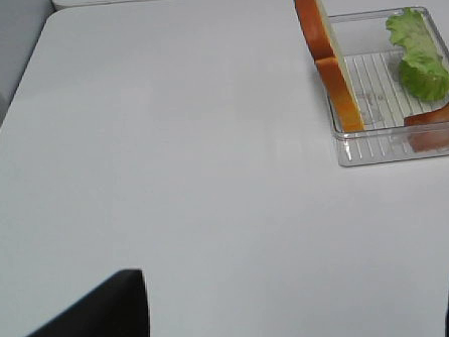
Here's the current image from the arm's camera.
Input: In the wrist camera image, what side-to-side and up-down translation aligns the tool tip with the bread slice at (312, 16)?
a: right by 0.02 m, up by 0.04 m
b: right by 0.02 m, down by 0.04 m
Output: a
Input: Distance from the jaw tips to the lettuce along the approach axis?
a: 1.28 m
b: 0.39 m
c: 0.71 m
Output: b
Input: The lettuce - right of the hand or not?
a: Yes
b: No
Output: a
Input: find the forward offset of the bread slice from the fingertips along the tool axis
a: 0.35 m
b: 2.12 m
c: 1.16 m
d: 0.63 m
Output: a
